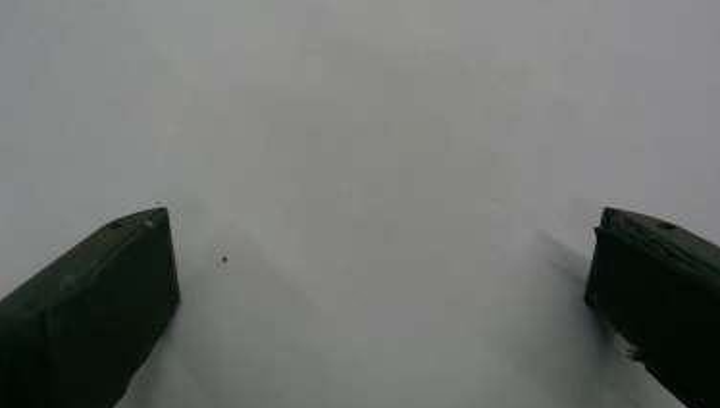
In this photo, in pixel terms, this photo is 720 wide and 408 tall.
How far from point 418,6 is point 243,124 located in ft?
0.229

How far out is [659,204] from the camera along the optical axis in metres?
0.108

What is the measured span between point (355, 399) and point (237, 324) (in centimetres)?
3.0

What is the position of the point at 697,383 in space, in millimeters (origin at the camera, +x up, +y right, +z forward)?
(-27, 50, 64)

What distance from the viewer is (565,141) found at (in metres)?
0.116

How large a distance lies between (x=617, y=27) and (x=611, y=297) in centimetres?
9.8

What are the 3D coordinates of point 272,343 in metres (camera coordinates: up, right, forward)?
(-0.031, -0.019, 0.091)

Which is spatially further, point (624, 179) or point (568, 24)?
point (568, 24)

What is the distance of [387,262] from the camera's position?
0.100 metres

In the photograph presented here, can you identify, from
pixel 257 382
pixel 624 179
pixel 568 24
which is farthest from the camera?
pixel 568 24

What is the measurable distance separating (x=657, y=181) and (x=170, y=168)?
0.419ft

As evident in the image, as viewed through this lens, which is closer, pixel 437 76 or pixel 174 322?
pixel 174 322

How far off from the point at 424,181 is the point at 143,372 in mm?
78

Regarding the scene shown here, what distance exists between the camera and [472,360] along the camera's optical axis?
0.299ft

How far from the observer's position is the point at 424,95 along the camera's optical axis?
0.121 meters

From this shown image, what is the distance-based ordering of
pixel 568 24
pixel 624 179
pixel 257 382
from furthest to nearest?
pixel 568 24, pixel 624 179, pixel 257 382

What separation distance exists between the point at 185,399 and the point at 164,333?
0.59 inches

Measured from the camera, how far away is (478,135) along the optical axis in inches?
4.55

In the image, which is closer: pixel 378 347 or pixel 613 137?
pixel 378 347

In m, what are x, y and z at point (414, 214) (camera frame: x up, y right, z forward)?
(-0.003, 0.014, 0.105)

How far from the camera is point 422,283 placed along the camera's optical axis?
98 millimetres

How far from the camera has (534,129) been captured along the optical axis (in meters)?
0.117

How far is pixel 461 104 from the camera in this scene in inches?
4.71
